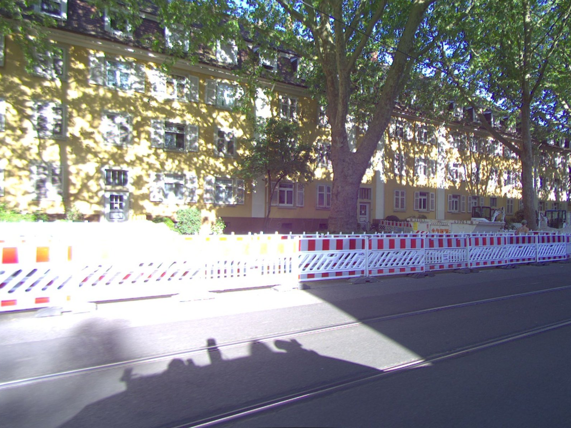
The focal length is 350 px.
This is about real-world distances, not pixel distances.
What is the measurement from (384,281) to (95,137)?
17.4m

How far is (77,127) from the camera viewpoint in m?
18.7

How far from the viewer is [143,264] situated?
8.27m

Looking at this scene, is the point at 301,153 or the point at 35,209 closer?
the point at 35,209

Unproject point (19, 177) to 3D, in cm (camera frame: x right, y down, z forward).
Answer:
(-1289, -172, 1768)

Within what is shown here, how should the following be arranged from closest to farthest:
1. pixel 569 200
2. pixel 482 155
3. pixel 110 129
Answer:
pixel 110 129
pixel 482 155
pixel 569 200

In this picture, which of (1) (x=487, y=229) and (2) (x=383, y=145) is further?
(2) (x=383, y=145)

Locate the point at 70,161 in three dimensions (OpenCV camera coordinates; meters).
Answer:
(-11.09, -2.59, 18.66)

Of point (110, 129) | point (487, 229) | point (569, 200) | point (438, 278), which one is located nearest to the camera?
point (438, 278)

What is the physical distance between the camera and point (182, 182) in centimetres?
2141

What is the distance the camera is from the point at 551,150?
42.8 m

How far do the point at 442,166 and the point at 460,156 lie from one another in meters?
2.96

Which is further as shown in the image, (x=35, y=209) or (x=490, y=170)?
(x=490, y=170)

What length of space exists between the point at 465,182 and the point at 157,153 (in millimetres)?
28535

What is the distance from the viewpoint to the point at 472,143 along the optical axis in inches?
1368

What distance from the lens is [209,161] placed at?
22.0 m

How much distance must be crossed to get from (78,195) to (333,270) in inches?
630

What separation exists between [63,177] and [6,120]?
337cm

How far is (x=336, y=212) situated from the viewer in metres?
12.5

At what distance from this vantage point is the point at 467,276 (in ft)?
29.0

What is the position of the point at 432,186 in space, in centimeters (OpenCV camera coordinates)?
(1349, -244, 3169)

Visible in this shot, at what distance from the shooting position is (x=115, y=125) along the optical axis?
19580mm

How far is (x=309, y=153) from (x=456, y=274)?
12.9 meters
